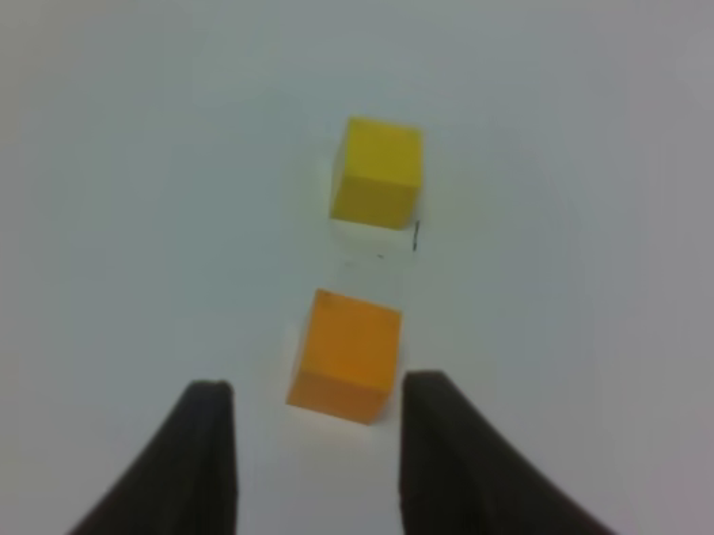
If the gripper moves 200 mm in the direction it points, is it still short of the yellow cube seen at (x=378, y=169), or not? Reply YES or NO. YES
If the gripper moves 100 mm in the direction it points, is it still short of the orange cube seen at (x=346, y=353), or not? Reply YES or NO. YES
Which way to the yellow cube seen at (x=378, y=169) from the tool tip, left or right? right
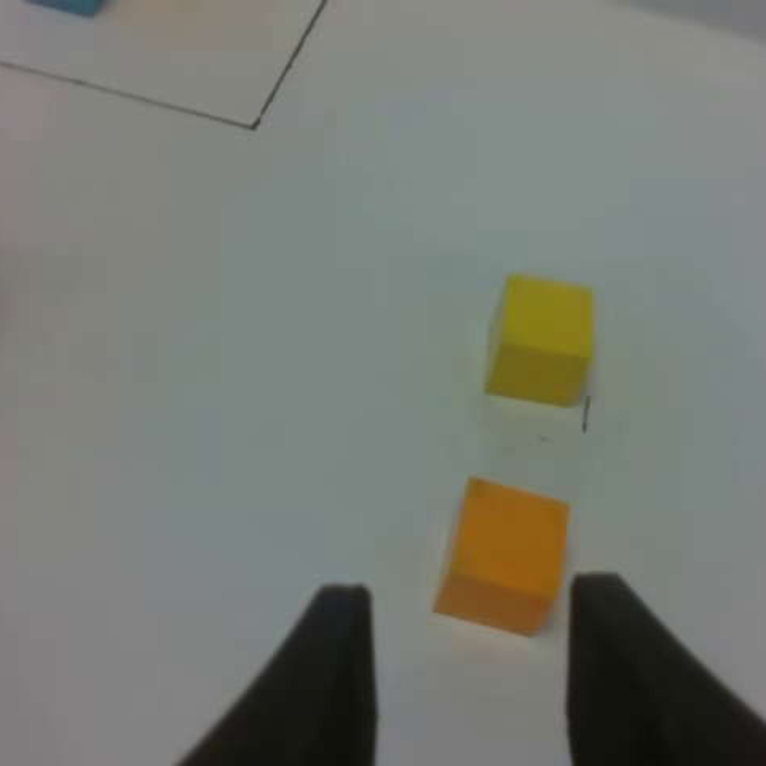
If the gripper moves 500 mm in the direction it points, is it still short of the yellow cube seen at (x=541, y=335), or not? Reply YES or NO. NO
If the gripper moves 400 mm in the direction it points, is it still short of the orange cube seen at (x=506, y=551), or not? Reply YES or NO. NO
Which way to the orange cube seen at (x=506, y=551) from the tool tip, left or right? right
